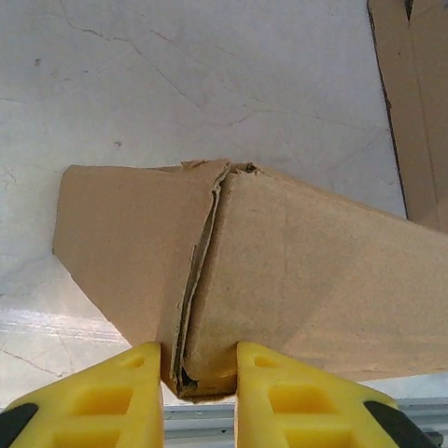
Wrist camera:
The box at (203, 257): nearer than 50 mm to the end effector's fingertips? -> yes
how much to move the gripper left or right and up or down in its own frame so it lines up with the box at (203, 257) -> right: 1 mm and up: 28 mm
